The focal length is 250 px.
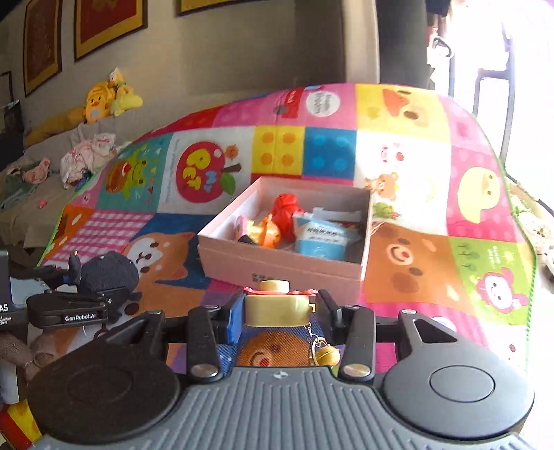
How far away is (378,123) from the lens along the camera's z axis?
44.5 centimetres

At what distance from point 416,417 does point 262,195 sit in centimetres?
43.2

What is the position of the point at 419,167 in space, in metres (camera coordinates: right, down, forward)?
(0.271, -0.128, 0.439)

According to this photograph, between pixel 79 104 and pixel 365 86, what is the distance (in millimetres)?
1877

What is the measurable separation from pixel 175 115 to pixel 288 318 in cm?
122.9

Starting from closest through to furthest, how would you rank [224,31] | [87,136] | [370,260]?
[370,260] < [224,31] < [87,136]

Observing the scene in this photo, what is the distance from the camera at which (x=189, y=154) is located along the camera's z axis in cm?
51.0

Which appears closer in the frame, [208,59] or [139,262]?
[139,262]

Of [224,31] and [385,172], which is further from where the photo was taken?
[224,31]

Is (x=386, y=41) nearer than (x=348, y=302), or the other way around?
(x=348, y=302)

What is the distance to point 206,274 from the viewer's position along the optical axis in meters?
0.332

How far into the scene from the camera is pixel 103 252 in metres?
0.390

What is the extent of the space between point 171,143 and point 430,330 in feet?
1.923

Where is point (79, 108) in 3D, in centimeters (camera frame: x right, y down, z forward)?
(-131.9, -81.7, 115.9)

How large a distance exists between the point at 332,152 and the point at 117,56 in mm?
1590

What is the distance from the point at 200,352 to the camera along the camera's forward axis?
63 mm

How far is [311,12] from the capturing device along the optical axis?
91.3cm

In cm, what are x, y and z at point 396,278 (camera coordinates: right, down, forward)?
(15.5, 6.1, 31.7)

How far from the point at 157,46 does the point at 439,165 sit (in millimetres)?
1513

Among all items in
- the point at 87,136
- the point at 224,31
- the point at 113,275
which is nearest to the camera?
the point at 113,275

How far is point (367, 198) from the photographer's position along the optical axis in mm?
397

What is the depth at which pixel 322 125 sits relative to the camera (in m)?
0.464

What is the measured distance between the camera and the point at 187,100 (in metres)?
1.049
